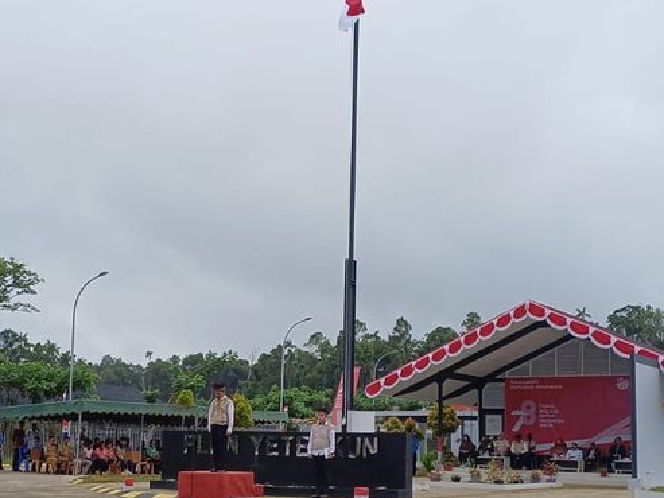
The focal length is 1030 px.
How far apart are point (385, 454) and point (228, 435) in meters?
3.04

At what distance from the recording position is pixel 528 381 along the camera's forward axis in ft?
116

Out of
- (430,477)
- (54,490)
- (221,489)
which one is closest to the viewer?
(221,489)

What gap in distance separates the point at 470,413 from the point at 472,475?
2431 centimetres

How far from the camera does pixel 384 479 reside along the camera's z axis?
19651 mm

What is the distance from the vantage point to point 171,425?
3853 cm

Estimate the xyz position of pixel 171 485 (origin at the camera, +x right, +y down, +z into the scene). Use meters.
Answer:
(-3.31, 4.89, 21.10)

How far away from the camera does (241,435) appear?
2077cm

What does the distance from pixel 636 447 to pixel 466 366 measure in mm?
7711

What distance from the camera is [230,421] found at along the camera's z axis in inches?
727

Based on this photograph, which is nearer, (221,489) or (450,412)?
(221,489)

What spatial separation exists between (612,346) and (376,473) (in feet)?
31.9

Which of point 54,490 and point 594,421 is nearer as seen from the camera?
point 54,490

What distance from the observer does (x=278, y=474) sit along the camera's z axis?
20.3 meters

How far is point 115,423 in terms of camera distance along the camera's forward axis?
3760 centimetres

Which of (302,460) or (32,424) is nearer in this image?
(302,460)

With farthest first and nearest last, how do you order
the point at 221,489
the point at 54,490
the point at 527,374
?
1. the point at 527,374
2. the point at 54,490
3. the point at 221,489

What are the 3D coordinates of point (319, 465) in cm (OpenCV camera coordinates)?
(-23, 418, 1982)

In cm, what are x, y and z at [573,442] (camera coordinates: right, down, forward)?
(798, 641, 3441)

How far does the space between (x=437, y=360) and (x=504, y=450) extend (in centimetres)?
521

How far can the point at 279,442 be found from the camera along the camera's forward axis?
20.4 m

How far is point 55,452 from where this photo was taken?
32.8m

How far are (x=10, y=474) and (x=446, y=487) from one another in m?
14.3
